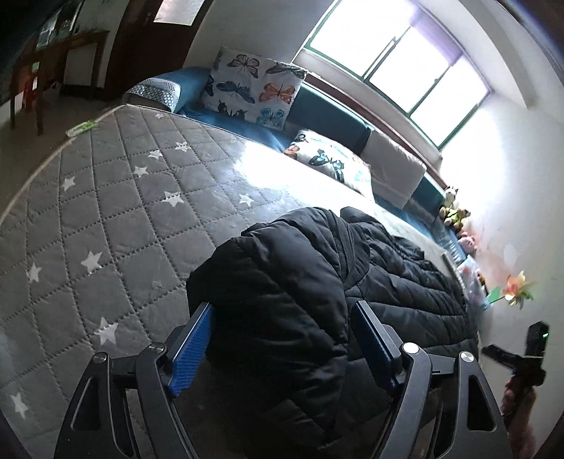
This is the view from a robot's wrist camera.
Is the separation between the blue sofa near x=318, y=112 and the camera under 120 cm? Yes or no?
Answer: No
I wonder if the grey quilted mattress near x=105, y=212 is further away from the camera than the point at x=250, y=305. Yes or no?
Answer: Yes
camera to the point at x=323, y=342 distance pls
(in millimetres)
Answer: Approx. 118 mm
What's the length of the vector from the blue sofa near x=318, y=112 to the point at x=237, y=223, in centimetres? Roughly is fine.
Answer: Approx. 158 cm
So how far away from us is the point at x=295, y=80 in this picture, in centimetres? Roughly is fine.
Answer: Approx. 127 cm
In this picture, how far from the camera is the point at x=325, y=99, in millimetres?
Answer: Approx. 1421 mm
